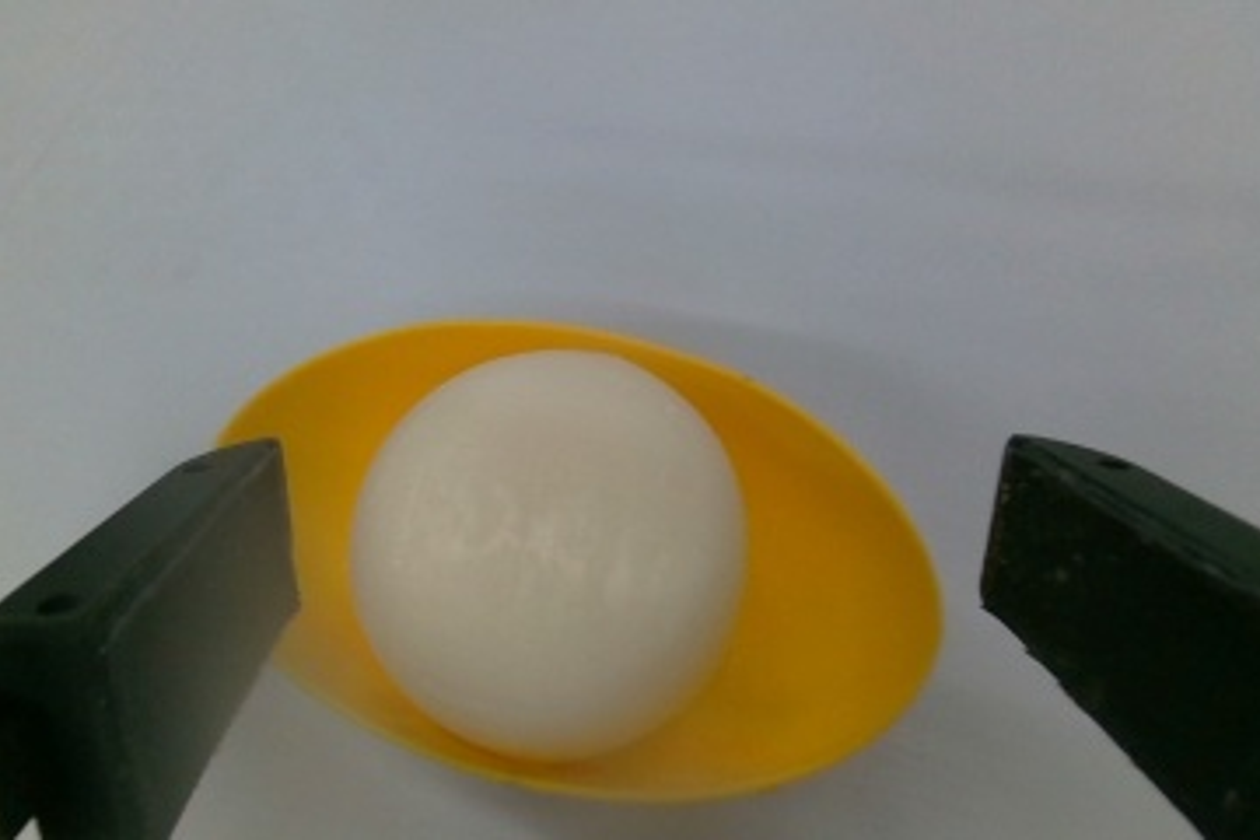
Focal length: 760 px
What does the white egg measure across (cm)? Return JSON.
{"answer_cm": 6.2}
